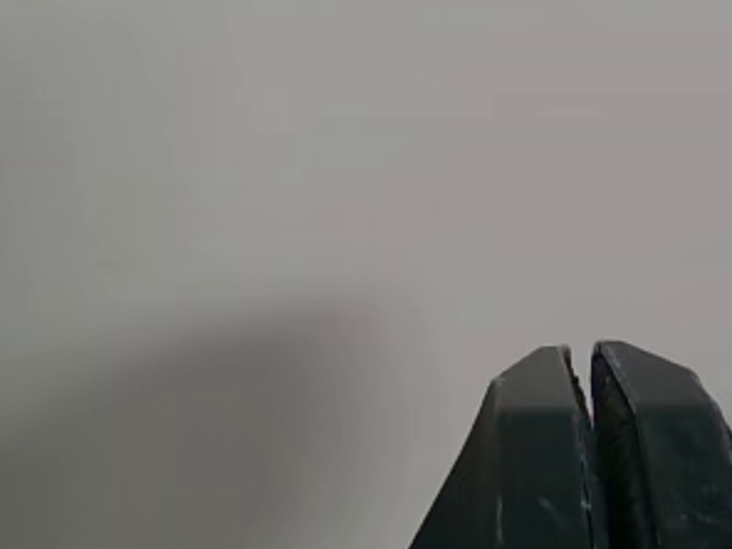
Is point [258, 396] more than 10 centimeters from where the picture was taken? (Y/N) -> Y
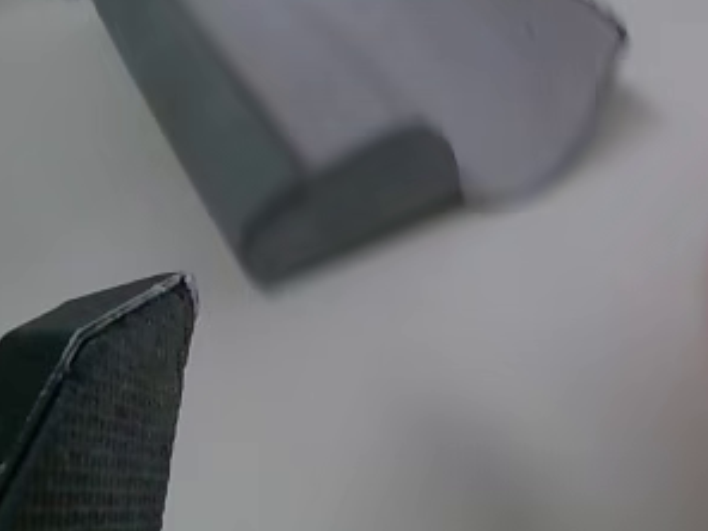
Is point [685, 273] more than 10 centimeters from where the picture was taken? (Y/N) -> Y
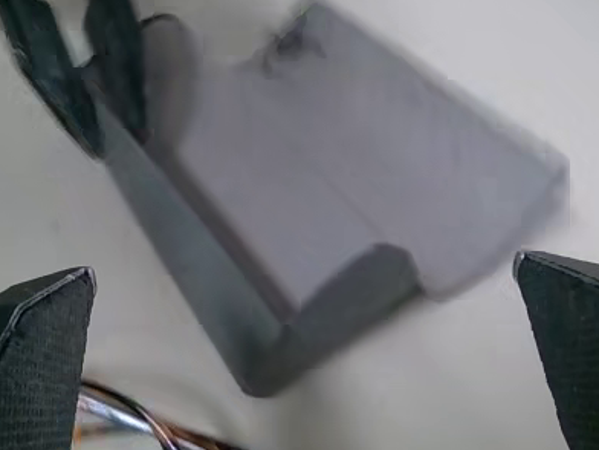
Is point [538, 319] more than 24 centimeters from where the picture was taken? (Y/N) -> N
